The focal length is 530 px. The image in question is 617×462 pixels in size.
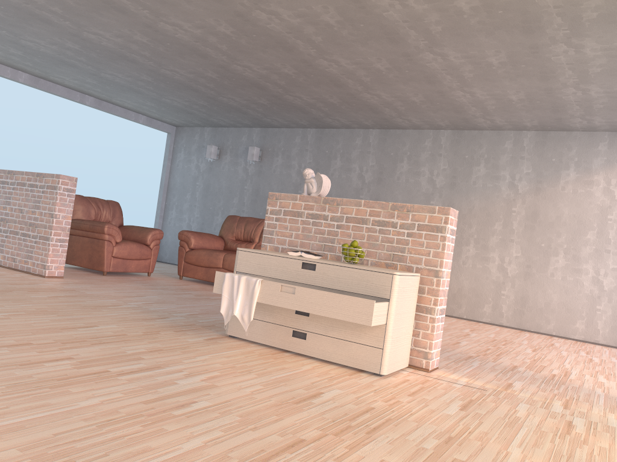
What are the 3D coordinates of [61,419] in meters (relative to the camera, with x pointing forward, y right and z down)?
(1.82, -0.84, 0.64)

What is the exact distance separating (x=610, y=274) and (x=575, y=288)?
401mm

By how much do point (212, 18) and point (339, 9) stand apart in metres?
1.17

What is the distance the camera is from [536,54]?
4.32 m

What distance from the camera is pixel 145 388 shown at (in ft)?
7.45

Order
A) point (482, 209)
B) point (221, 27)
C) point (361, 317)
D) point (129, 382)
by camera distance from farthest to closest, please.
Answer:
point (482, 209) → point (221, 27) → point (361, 317) → point (129, 382)

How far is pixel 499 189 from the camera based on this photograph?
6791 mm

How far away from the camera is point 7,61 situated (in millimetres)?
6736

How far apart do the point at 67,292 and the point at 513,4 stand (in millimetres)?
4145

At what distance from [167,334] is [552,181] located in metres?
5.08

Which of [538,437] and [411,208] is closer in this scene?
[538,437]

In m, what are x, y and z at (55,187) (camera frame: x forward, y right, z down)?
(5.43, -2.57, -0.44)

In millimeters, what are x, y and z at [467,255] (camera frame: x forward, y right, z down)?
(6915, 2062, 324)

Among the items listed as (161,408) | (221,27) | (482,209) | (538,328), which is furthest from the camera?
(482,209)

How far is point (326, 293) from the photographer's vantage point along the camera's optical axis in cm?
304

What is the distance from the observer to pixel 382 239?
3610 mm

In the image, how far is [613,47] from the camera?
13.1ft

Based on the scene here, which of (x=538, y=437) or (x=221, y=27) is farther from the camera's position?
(x=221, y=27)

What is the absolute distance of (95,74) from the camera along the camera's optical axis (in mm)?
6828

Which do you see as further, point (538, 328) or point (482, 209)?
point (482, 209)

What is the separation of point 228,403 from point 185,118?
7241 millimetres

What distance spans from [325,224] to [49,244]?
315 cm

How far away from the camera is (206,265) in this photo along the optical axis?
6.80m
